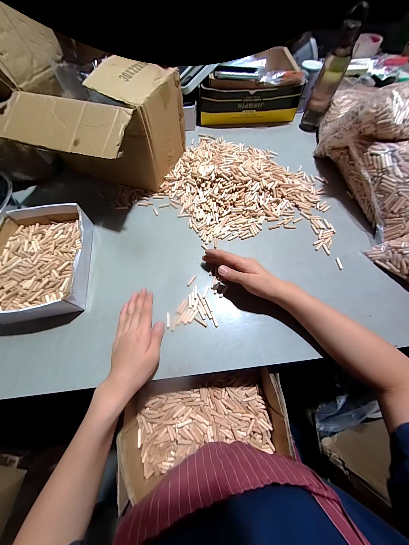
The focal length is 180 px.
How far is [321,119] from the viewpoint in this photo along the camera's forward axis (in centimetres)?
59.7

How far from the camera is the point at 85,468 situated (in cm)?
24.6

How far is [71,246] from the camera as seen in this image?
0.41 metres

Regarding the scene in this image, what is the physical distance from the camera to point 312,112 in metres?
0.58

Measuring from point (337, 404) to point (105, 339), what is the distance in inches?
27.59

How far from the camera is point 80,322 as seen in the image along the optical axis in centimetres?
36.2

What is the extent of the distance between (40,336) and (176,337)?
262mm

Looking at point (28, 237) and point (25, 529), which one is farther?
point (28, 237)

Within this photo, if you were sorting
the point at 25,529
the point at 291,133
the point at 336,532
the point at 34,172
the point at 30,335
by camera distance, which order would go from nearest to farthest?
the point at 336,532, the point at 25,529, the point at 30,335, the point at 34,172, the point at 291,133

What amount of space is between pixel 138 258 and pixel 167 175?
0.886 feet

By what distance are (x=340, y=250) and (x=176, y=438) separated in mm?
519

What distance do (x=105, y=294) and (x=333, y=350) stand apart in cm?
43.9

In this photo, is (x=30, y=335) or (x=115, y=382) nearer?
(x=115, y=382)

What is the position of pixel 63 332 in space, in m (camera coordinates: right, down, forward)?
(-0.272, 0.116, 0.353)

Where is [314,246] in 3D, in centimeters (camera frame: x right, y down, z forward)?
(25.9, -6.1, 43.5)

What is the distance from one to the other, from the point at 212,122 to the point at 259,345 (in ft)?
2.42

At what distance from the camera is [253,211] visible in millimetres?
478

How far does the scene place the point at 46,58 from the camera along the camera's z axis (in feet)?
1.35

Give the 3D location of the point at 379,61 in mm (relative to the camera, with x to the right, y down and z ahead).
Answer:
(560, -675, 594)

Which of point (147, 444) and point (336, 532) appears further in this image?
point (147, 444)

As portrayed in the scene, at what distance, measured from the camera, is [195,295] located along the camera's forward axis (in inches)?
15.09

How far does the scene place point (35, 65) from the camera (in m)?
0.40

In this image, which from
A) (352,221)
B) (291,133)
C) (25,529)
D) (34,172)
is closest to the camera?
(25,529)
